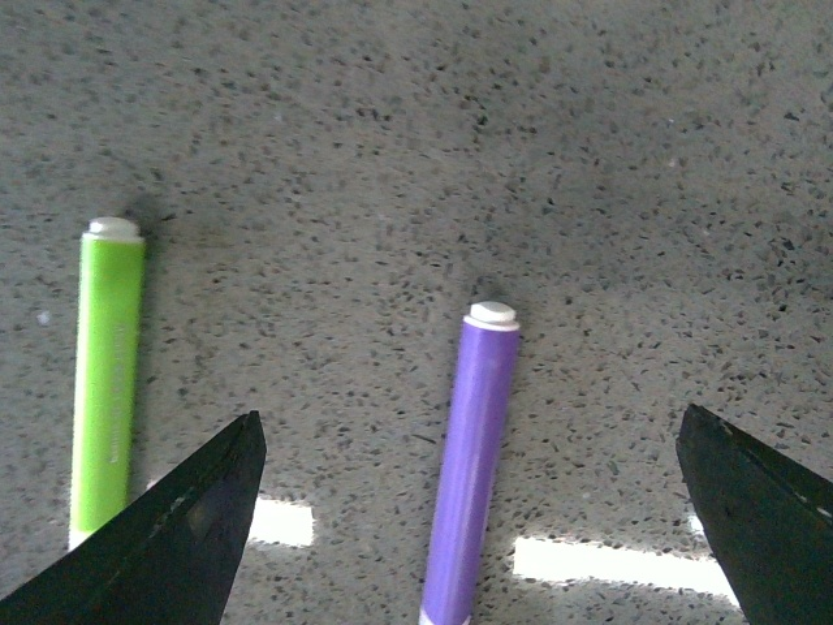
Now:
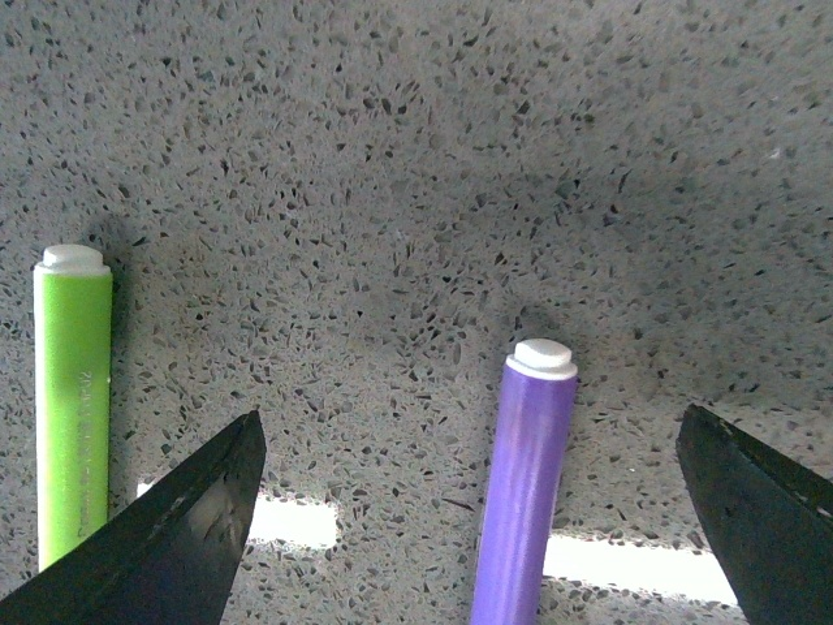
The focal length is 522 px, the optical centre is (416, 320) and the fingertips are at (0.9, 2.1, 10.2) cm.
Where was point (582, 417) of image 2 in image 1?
[524, 367]
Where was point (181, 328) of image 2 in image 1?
[200, 290]
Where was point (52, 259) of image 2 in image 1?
[98, 228]
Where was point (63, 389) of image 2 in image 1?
[100, 339]
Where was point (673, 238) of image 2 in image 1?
[596, 226]
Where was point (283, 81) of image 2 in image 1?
[292, 91]
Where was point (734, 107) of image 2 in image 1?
[641, 126]
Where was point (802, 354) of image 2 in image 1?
[693, 319]
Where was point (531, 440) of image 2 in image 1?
[483, 380]
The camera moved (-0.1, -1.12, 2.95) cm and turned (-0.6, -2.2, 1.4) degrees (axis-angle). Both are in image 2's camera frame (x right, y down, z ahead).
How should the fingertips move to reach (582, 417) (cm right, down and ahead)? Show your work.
In image 1: (524, 367)
Lens distortion: small
Corrected for the turn = (524, 367) rotated by (0.6, 2.2, -1.4) degrees = (546, 359)
Shift in y = 359 - 417 = -58 px
Pixels from centre = 359 - 320 = 39 px
Depth = (focal length · move down - pixels from centre · move ahead) / shift = (522 · (-1.12) - 39 · 2.95) / (-58) = (-584.64 - 115.05) / (-58) = -699.69 / (-58) = 12.1 cm
Right of the camera = (x - centre x) · depth / focal length = (582 - 416) · 12.1 / 522 = 3.8 cm
Down from the camera = (y - centre y) · depth / focal length = (417 - 320) · 12.1 / 522 = 2.2 cm
Offset = (right, down, depth) - fingertips = (3.8, 2.2, 12.1) - (0.9, 2.1, 10.2) = (2.9, 0.1, 1.9) cm
Would closing now pinch that exact spot? no
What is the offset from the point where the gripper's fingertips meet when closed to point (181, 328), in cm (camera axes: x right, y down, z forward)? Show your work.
In image 1: (200, 290)
Lens distortion: small
Corrected for the turn = (200, 290) rotated by (0.6, 2.2, -1.4) degrees = (222, 290)
Shift in x = 222 - 181 = 41 px
Pixels from centre = 222 - 416 = -194 px
Depth = (focal length · move right - pixels from centre · move ahead) / shift = (522 · (-0.1) - (-194) · 2.95) / 41 = (-52.2 - (-572.3)) / 41 = 520.1 / 41 = 12.7 cm
Right of the camera = (x - centre x) · depth / focal length = (181 - 416) · 12.7 / 522 = -5.7 cm
Down from the camera = (y - centre y) · depth / focal length = (328 - 320) · 12.7 / 522 = 0.2 cm
Offset = (right, down, depth) - fingertips = (-5.7, 0.2, 12.7) - (0.9, 2.1, 10.2) = (-6.6, -1.9, 2.5) cm
Would closing now pinch that exact spot? no
